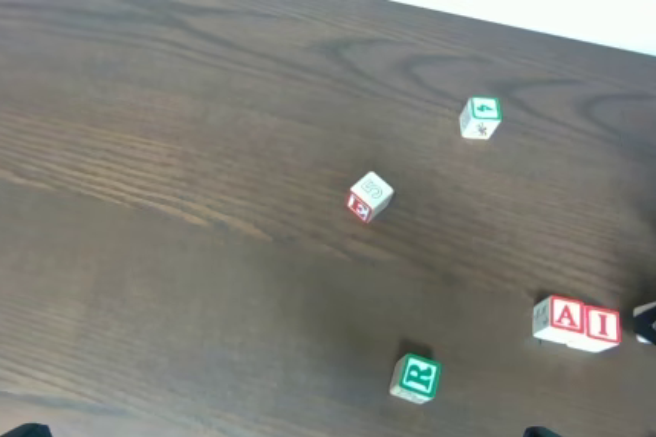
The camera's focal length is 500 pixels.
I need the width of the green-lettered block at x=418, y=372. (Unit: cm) Close to 3.5 cm.
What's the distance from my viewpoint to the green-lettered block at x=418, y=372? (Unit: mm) Roughly 396 mm from the viewpoint.
